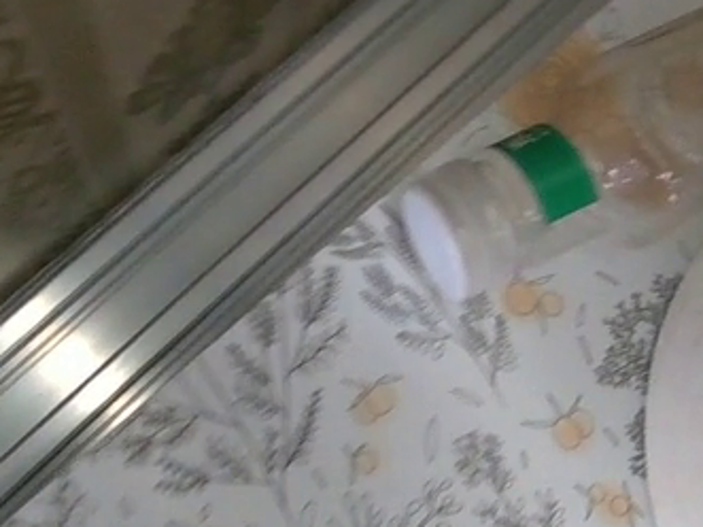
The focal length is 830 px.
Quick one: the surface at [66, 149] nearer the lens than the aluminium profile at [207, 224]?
yes
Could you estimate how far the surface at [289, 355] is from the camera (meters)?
Around 0.266 meters.
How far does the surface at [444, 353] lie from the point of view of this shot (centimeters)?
27.5 centimeters.
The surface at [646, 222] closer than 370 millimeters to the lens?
yes
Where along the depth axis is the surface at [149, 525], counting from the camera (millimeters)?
Maybe 249 millimeters.
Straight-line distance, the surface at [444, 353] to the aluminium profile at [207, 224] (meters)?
About 0.092 meters apart.
